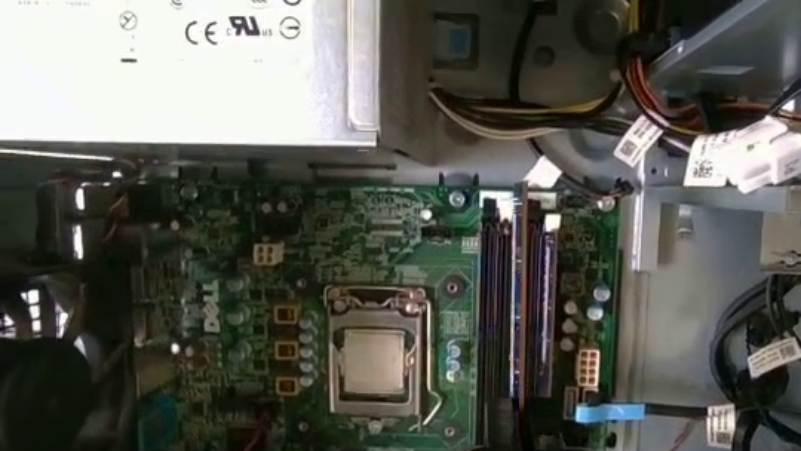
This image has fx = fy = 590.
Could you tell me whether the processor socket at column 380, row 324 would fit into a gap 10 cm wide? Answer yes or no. yes
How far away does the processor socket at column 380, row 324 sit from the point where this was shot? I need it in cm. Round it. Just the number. 29
